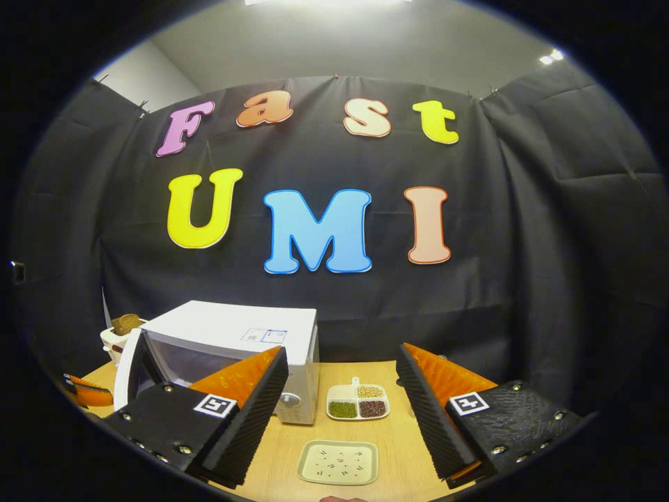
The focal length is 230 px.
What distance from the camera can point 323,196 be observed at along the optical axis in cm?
67.6

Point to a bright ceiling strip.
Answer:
(326, 2)

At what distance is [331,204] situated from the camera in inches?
26.61

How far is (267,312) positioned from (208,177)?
560 mm

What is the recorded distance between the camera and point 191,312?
1.586 feet

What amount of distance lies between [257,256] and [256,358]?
58.1 centimetres

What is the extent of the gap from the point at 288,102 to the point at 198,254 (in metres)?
0.740

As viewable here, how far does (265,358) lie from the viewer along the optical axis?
0.404 feet

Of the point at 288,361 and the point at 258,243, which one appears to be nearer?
the point at 288,361

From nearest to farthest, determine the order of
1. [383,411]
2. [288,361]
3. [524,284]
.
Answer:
1. [288,361]
2. [383,411]
3. [524,284]

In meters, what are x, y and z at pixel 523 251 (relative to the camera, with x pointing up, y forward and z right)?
(0.003, 0.582, 0.673)

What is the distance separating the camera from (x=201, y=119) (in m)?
0.658

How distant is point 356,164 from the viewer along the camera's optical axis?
2.240ft

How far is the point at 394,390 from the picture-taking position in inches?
19.27

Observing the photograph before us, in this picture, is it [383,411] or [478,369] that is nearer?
[383,411]

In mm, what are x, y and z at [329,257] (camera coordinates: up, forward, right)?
(-23, 675, -14)

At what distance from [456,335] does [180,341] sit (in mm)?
817

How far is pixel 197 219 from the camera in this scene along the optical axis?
2.150 feet
